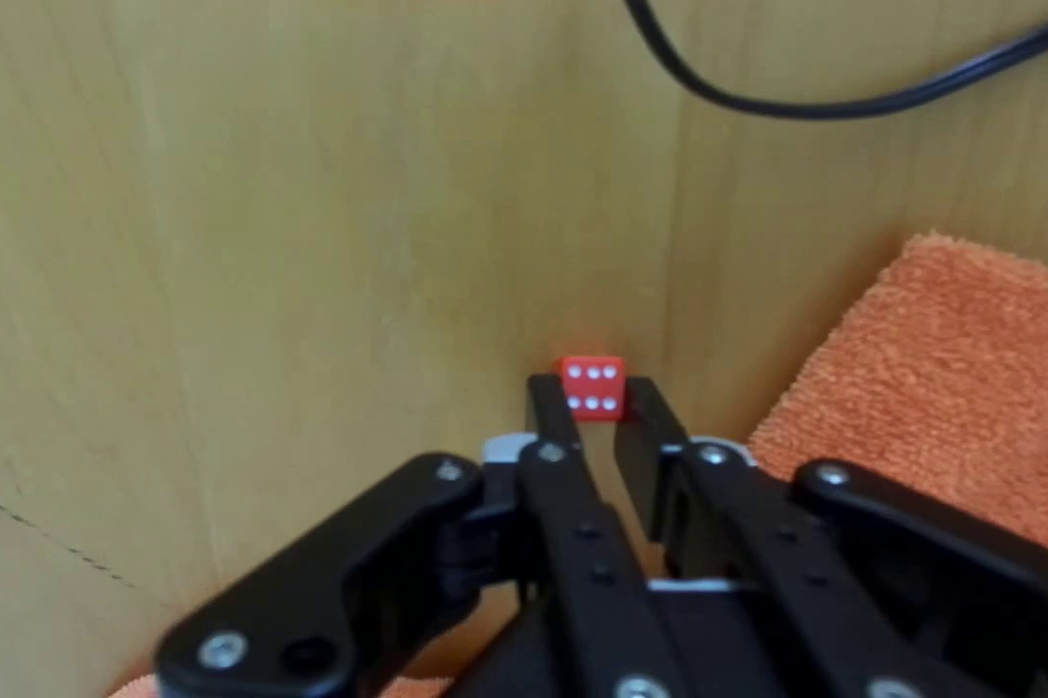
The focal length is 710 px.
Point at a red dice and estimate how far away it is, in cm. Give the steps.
Position in the image: (593, 388)
Endpoints: (590, 356), (590, 422)
Size in pixels = 422 − 356 = 66 px
Physical size ≈ 1.6 cm
Distance from the camera = focal length × physical size / size in pixels = 710 × 1.6 / 66 = 17.2 cm
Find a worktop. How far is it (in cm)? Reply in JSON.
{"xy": [318, 242], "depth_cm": 17.2}
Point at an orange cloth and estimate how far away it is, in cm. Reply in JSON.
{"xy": [949, 388], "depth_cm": 15.3}
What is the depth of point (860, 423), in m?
0.16
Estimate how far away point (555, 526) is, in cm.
9.8
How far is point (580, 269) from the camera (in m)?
0.17
